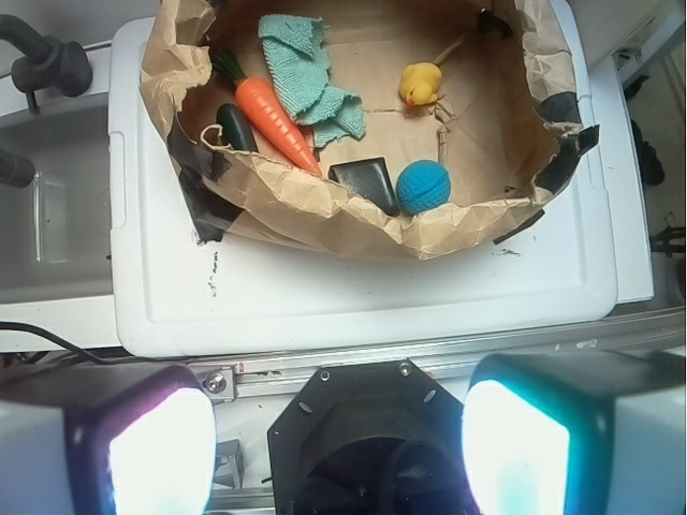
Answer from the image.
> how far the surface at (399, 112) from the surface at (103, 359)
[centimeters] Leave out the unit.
32.8
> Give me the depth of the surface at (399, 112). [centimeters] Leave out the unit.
29.2
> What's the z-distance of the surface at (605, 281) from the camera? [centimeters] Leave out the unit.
28.0
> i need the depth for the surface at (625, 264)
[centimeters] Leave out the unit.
28.1
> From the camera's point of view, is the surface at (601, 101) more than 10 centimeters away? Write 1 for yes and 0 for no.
1
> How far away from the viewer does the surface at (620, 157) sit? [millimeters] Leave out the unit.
285
